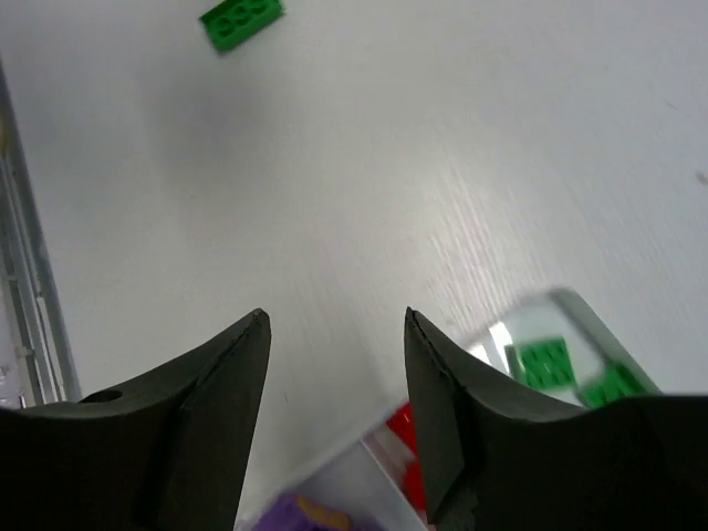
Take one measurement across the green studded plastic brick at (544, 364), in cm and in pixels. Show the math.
Actual size ≈ 3.6 cm
Opposite edges: (511, 370), (569, 360)
Size in the image = √((569 − 511)² + (370 − 360)²) = 59 px
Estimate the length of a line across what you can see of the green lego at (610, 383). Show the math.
Actual size ≈ 3.5 cm
Opposite edges: (580, 393), (634, 376)
Size in the image = √((634 − 580)² + (393 − 376)²) = 57 px
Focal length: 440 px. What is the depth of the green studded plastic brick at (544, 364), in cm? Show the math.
Depth = focal length × actual size ÷ size in the image = 440 × 3.6 ÷ 59 = 26.8 cm
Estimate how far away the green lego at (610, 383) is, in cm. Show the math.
Depth = focal length × actual size ÷ size in the image = 440 × 3.5 ÷ 57 = 27.0 cm
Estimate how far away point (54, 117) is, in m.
0.37
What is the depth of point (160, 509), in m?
0.07
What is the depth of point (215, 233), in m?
0.34
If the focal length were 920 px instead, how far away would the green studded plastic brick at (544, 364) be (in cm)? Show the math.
Depth = focal length × actual size ÷ size in the image = 920 × 3.6 ÷ 59 = 56.1 cm
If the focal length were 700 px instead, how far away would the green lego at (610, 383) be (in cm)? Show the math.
Depth = focal length × actual size ÷ size in the image = 700 × 3.5 ÷ 57 = 43.0 cm
